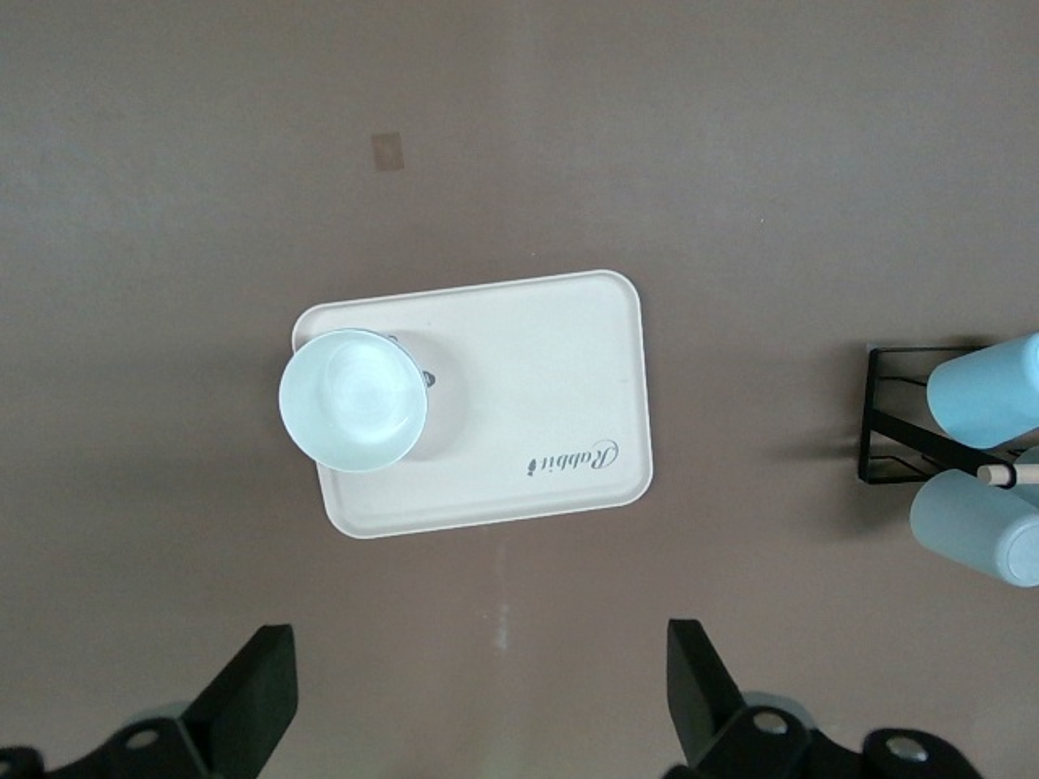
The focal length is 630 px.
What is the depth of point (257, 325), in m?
0.553
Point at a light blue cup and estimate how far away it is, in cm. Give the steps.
Position in the image: (982, 390)
Edge pixels: (976, 350), (1007, 441)
Size in pixels = √((1007 - 976)² + (441 - 350)²) = 96 px
True size ≈ 7.1 cm
Depth = focal length · true size / size in pixels = 630 · 7.1 / 96 = 46.6 cm
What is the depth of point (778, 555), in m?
0.623
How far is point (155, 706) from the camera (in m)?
0.631
